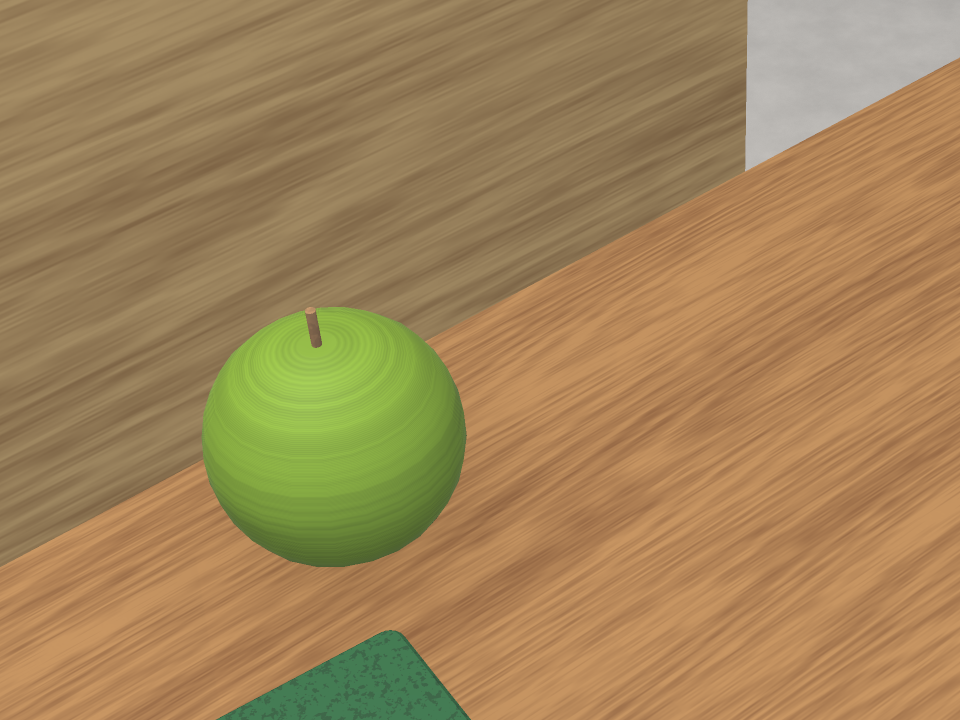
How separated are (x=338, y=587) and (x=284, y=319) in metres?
0.067

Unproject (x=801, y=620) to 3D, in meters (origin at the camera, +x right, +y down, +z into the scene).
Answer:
(0.075, 0.060, 0.404)

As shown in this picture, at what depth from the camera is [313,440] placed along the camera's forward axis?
391 mm

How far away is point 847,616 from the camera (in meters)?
0.404

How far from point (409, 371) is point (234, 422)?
0.042 meters

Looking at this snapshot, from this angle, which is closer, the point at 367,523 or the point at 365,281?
the point at 367,523

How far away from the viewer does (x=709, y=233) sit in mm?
518

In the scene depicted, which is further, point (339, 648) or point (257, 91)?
point (257, 91)

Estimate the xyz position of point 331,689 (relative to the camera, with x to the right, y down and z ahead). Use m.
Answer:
(-0.030, 0.066, 0.349)

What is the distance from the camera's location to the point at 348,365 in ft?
1.305

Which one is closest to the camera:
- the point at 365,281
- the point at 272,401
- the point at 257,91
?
the point at 272,401

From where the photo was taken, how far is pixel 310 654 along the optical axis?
409 millimetres

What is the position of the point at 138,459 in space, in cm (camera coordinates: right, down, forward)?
(-16.8, 4.9, 85.4)

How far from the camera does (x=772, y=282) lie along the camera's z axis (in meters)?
0.498

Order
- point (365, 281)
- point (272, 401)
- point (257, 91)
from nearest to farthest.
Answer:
point (272, 401)
point (257, 91)
point (365, 281)

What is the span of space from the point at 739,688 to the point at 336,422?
10.8 cm

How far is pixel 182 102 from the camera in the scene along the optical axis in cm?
76.4

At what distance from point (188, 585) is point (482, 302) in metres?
0.530

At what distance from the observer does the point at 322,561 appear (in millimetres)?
409

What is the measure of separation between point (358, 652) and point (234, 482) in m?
0.063

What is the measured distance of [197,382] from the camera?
2.794ft

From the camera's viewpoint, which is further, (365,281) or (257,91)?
(365,281)

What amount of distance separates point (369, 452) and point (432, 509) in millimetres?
26
